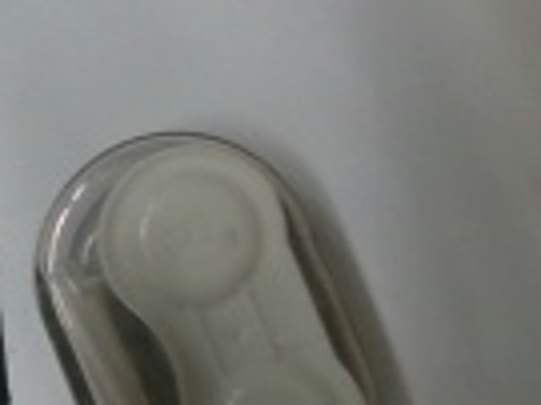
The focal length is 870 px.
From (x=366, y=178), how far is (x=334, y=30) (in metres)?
0.03

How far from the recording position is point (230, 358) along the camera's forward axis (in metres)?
0.12

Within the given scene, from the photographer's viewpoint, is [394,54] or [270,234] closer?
[270,234]

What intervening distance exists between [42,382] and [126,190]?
3.8 centimetres

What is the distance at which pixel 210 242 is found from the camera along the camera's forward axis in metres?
0.13

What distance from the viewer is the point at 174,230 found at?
12.6cm

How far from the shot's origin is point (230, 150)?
0.13 metres

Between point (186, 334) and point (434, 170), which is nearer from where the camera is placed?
point (186, 334)

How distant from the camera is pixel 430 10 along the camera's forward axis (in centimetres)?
15.1

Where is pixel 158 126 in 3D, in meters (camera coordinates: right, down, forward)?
(-0.019, -0.013, 0.147)

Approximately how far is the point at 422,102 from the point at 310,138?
20 mm

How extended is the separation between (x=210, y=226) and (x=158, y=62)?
37 mm

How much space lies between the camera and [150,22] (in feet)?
0.49

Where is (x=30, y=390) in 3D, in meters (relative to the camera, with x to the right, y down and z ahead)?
(-0.039, 0.031, 0.140)

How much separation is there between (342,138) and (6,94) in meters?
0.06

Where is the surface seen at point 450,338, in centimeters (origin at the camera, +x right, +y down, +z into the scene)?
(3.0, 2.3, 14.3)

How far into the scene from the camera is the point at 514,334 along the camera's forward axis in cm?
14.4

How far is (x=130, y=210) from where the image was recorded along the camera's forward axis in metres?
0.13

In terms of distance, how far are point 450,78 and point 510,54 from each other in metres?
0.01

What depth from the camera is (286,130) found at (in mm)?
148

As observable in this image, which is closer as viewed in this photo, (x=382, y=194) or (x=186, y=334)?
(x=186, y=334)
